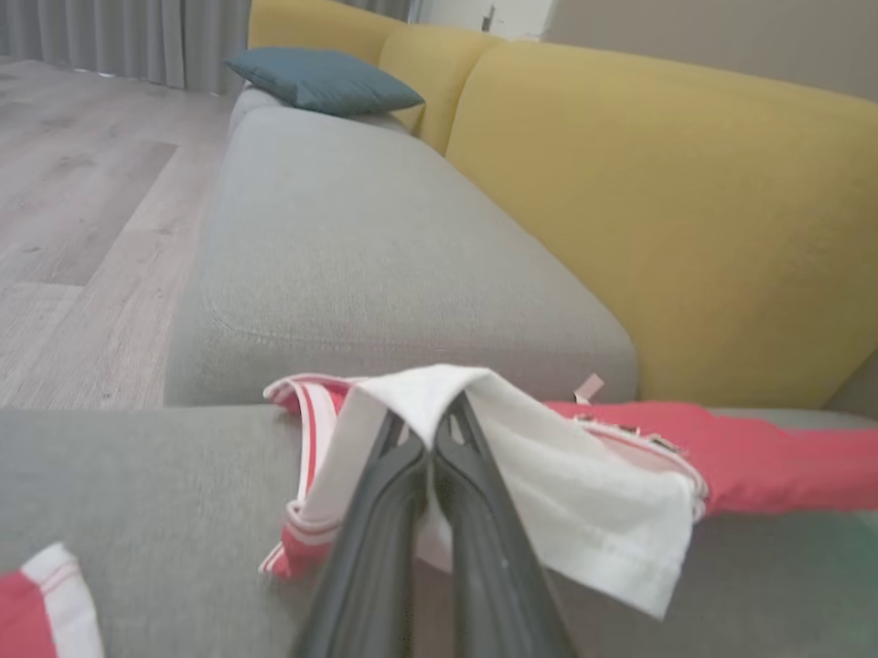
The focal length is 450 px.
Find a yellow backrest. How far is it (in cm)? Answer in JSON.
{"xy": [691, 219], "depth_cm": 57.8}
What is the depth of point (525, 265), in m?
0.645
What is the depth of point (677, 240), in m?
0.595
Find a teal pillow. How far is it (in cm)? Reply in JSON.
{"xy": [323, 81], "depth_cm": 128.7}
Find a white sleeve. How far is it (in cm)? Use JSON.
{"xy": [573, 493], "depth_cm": 12.3}
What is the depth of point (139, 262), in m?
1.054
